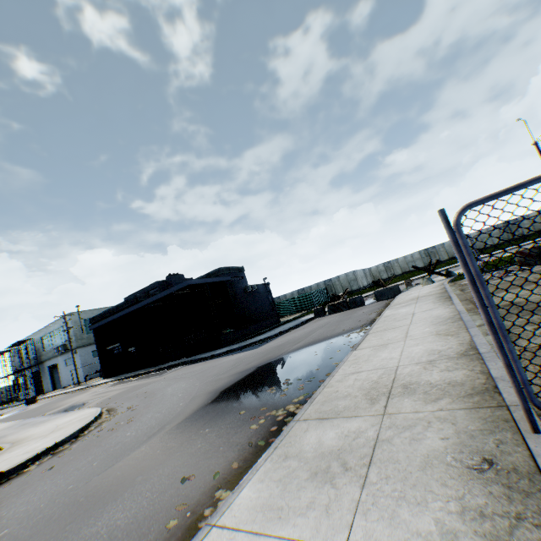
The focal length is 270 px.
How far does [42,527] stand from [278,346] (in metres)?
11.0

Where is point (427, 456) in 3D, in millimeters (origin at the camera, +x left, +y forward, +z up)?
(-1500, 2588, -1783)

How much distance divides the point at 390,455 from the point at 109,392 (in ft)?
67.1

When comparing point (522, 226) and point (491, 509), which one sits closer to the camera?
point (491, 509)

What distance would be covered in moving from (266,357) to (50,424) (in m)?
9.65

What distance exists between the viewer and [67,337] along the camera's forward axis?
39.8m

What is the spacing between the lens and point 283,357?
1072cm

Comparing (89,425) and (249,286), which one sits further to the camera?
(249,286)

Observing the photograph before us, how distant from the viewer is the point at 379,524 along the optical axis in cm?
205

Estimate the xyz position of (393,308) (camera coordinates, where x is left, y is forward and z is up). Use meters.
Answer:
(-5.98, 13.15, -1.83)

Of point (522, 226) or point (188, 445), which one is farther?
point (522, 226)

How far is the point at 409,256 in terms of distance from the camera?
47500 mm

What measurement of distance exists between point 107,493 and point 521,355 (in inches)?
266

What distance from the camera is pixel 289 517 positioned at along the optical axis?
2.39 m

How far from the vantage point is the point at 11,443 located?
401 inches

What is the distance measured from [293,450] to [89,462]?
17.7 ft

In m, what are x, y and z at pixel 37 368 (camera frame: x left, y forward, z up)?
(39.09, 45.41, -16.53)

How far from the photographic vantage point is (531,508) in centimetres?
181

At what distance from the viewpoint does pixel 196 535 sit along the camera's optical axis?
2.54 m

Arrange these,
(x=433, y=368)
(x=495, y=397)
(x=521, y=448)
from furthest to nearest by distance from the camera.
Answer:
(x=433, y=368)
(x=495, y=397)
(x=521, y=448)

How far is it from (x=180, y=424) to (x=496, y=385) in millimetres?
6404

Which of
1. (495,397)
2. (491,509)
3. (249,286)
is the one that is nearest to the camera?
(491,509)

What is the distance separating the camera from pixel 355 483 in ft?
8.33
